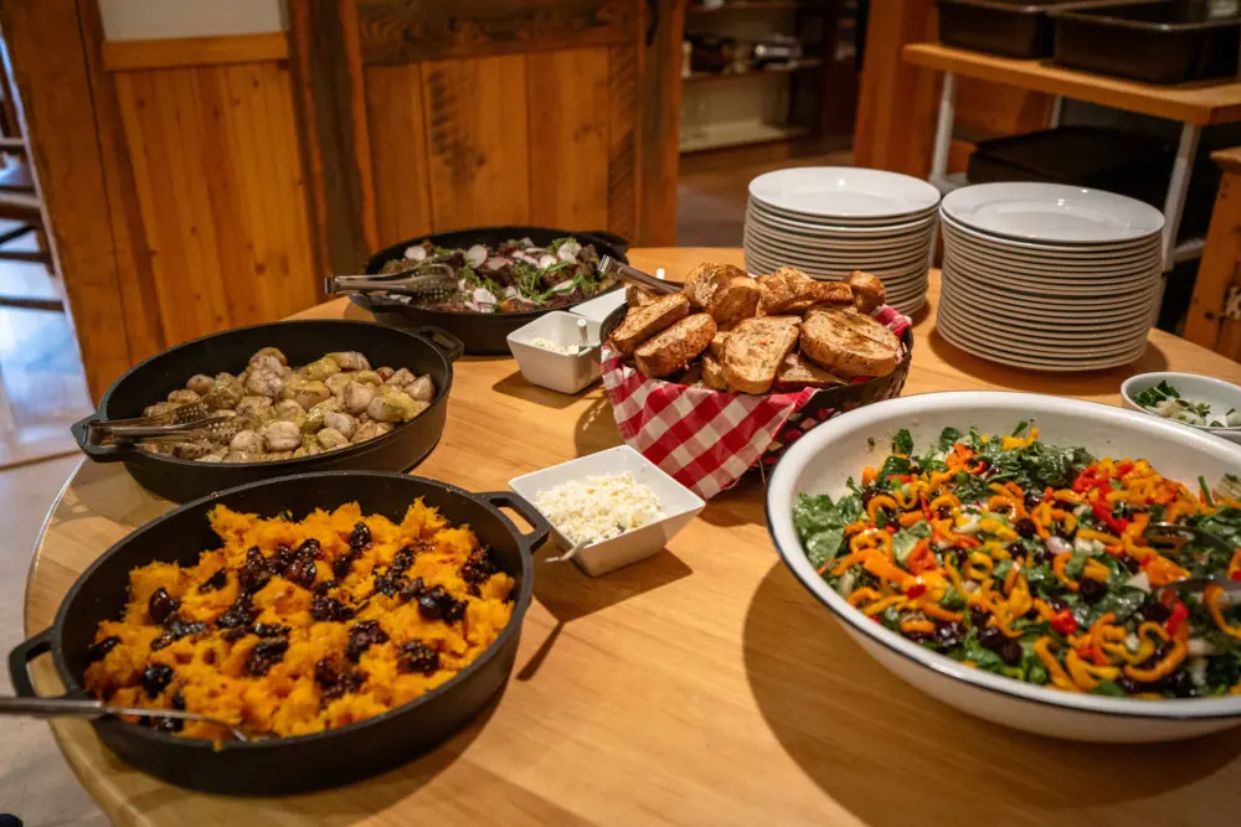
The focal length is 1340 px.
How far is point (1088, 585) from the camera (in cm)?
96.4
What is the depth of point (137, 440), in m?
1.186
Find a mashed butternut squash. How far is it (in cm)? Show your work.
Location: (302, 623)
Edges: (86, 671), (510, 582)
Size in pixels = √((510 − 86)² + (671 − 582)²) = 433 px
Real size ≈ 32.1 cm
Distance = focal length × real size / size in pixels = 1340 × 32.1 / 433 = 99.3 cm
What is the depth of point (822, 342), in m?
1.183
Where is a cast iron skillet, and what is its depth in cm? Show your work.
Location: (298, 353)
Edges: (75, 432), (451, 372)
Size in pixels = √((451 − 75)² + (432 − 372)²) = 381 px
Real size ≈ 38.0 cm
Distance = focal length × real size / size in pixels = 1340 × 38.0 / 381 = 133.6 cm
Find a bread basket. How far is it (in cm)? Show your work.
Location: (722, 449)
Edges: (623, 434), (904, 387)
Size in pixels = √((904 − 623)² + (434 − 387)²) = 285 px
Real size ≈ 25.1 cm
Distance = focal length × real size / size in pixels = 1340 × 25.1 / 285 = 118.0 cm
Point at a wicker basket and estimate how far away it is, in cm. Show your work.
Location: (820, 397)
Edges: (602, 340), (900, 394)
Size in pixels = √((900 − 602)² + (394 − 340)²) = 303 px
Real size ≈ 26.6 cm
Distance = focal length × real size / size in pixels = 1340 × 26.6 / 303 = 117.6 cm
